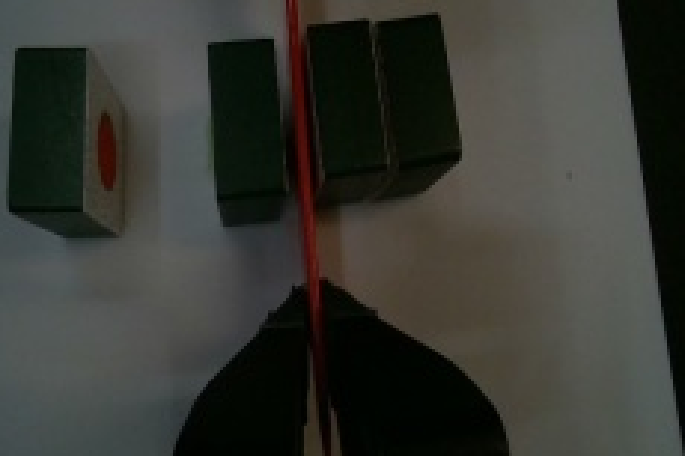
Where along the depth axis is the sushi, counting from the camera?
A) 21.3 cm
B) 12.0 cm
B) 12.0 cm

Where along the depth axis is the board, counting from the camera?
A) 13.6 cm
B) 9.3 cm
A) 13.6 cm

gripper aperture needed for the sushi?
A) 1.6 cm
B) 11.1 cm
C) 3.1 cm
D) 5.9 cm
A) 1.6 cm

